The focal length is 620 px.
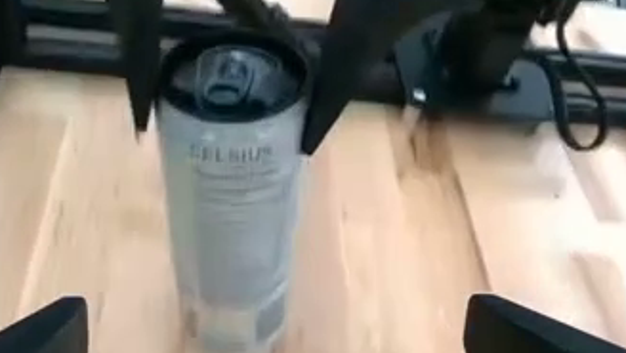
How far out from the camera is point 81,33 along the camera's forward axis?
46.2 centimetres

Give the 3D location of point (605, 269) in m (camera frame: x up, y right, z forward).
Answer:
(-0.062, 0.187, 0.425)

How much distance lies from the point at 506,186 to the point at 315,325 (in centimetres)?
19.1

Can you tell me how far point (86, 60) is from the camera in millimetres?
444

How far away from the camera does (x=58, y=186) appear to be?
373mm

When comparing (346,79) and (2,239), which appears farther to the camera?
(2,239)

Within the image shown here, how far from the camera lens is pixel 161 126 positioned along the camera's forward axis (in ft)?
0.707

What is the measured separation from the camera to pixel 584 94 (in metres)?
0.534

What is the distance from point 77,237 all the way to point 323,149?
18.3 centimetres

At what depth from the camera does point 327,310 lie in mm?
357

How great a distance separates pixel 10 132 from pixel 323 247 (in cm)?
22.3

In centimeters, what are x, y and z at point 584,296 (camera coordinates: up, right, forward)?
(-7.6, 16.7, 40.6)

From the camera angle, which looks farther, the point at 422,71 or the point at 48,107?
the point at 422,71

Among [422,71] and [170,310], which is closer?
[170,310]

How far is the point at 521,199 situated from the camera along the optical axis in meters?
0.453

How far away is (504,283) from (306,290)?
12.7 cm

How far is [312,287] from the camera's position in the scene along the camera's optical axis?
366mm

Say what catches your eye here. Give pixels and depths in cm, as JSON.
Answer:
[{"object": "white can", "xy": [235, 189], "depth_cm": 22.0}]
